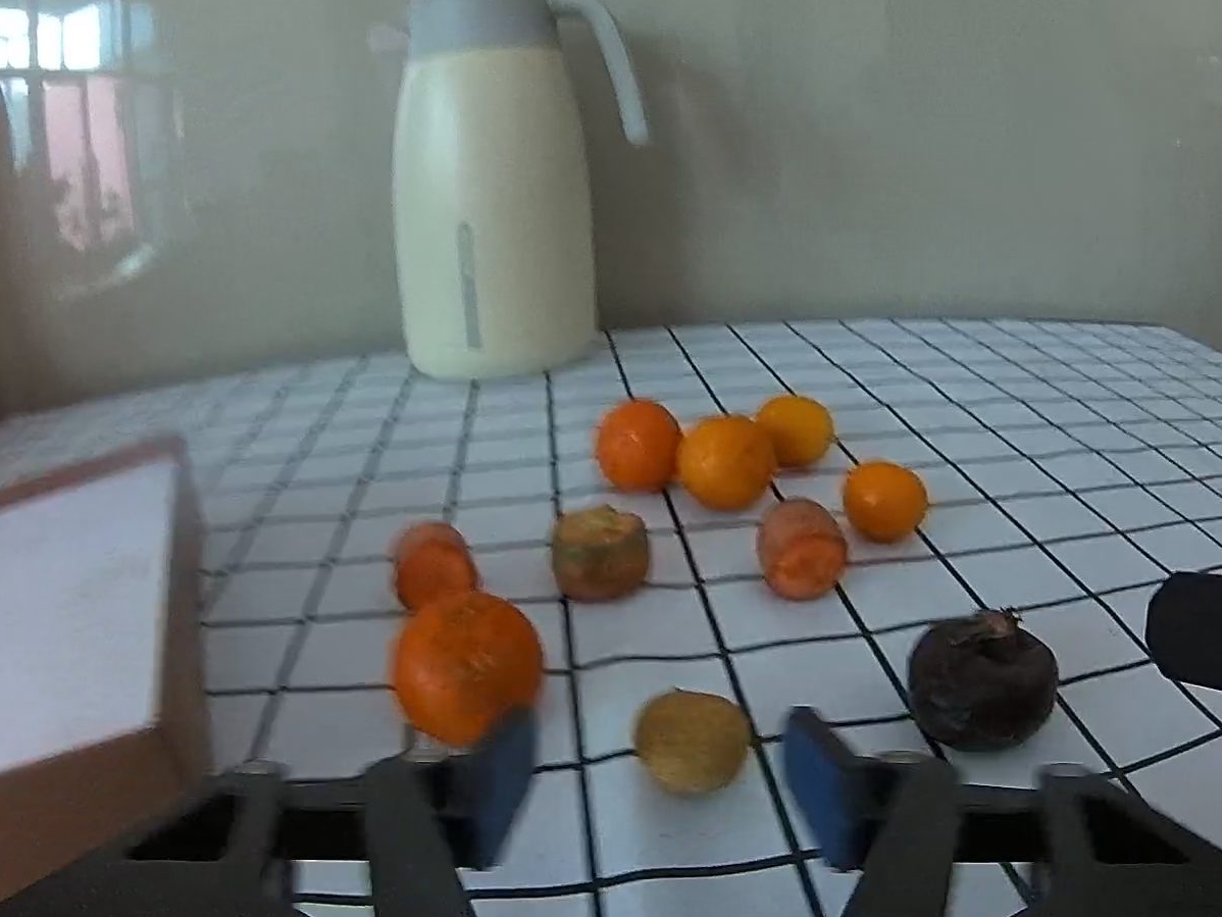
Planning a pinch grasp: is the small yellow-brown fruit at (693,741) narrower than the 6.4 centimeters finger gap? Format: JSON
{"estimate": true}
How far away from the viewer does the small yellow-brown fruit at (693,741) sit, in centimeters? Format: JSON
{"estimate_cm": 17.7}
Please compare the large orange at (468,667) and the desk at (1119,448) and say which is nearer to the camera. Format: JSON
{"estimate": "large orange"}
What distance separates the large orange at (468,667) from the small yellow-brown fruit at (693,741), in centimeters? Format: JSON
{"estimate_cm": 5.9}
